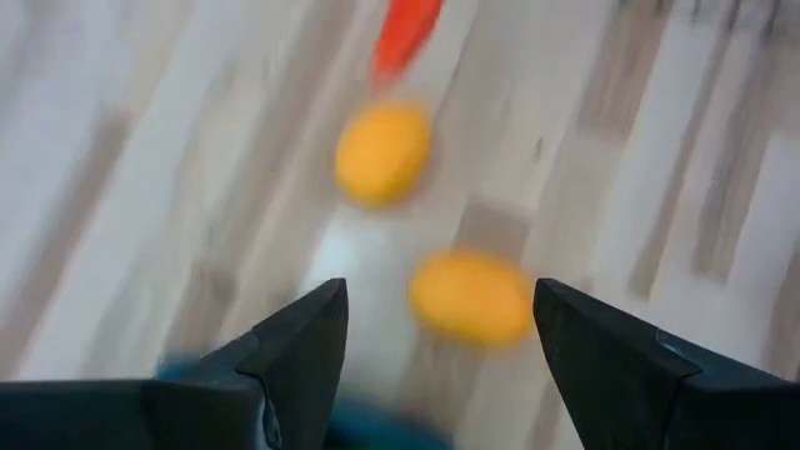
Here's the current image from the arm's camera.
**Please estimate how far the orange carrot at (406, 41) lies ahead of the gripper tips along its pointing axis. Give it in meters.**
0.235 meters

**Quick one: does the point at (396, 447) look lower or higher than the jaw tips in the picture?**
lower

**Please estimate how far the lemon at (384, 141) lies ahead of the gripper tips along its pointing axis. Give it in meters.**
0.152 meters

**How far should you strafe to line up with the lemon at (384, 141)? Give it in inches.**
left by 0.9 inches

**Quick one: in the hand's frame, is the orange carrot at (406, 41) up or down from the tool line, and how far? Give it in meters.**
up by 0.084 meters

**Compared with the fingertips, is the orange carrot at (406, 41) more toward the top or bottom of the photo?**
top

